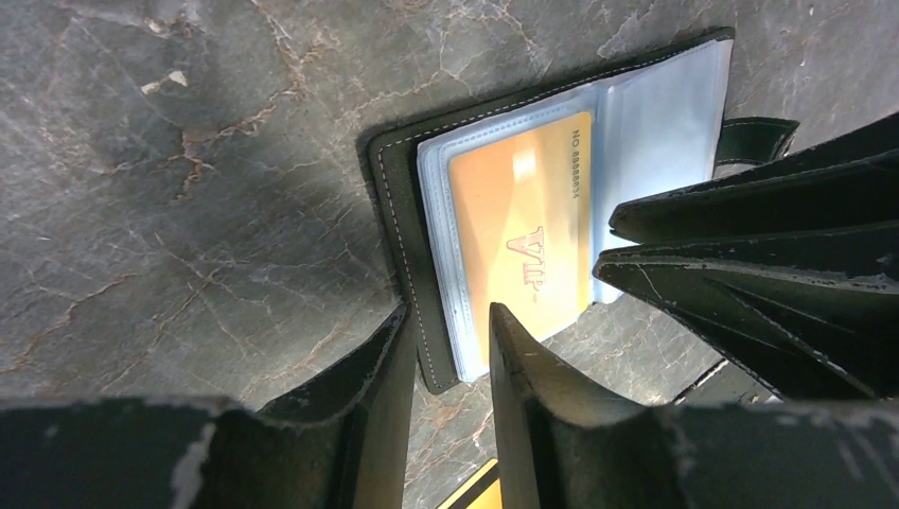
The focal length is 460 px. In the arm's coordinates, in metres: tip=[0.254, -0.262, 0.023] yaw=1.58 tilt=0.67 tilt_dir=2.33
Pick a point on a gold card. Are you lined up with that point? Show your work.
Gold card: pixel (519, 180)
Going straight down, the gripper lands at: (441, 304)
Error right in the picture ≈ 0.028 m
Error up in the picture ≈ 0.039 m
Picture right, in the arm's axes = (cos(yaw), sin(yaw)) = (cos(1.58), sin(1.58)) = (-0.009, 1.000)
Picture up, in the arm's axes = (-sin(yaw), cos(yaw)) = (-1.000, -0.009)
Move = error right × picture right + error up × picture up = 0.028 × (-0.009, 1.000) + 0.039 × (-1.000, -0.009) = (-0.039, 0.028) m
Goal = tip + move = (0.254, -0.262) + (-0.039, 0.028) = (0.215, -0.234) m
Distance to move = √((-0.039)² + 0.028²) = 0.048 m
Lined up (within 0.02 m)? 0.048 ≥ 0.02, so no
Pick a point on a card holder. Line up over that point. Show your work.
Card holder: pixel (391, 147)
Going straight down, the gripper lands at: (441, 304)
Error right in the picture ≈ -0.014 m
Error up in the picture ≈ 0.053 m
Picture right, in the arm's axes = (cos(yaw), sin(yaw)) = (cos(1.58), sin(1.58)) = (-0.009, 1.000)
Picture up, in the arm's axes = (-sin(yaw), cos(yaw)) = (-1.000, -0.009)
Move = error right × picture right + error up × picture up = -0.014 × (-0.009, 1.000) + 0.053 × (-1.000, -0.009) = (-0.053, -0.014) m
Goal = tip + move = (0.254, -0.262) + (-0.053, -0.014) = (0.201, -0.276) m
Distance to move = √((-0.053)² + (-0.014)²) = 0.055 m
Lined up before moving (within 0.02 m)? 0.055 ≥ 0.02, so no
